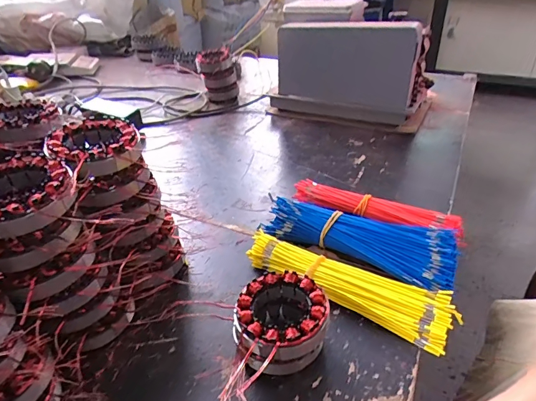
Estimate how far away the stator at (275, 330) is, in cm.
39.3
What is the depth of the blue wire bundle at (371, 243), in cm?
52.7
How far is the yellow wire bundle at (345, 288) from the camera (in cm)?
47.3
